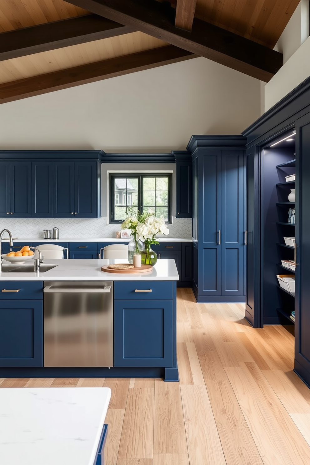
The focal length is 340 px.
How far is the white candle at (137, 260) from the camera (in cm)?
305.5
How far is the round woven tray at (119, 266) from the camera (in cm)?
309.6
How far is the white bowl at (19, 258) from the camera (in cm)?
320.9
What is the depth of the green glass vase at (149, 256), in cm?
319.9
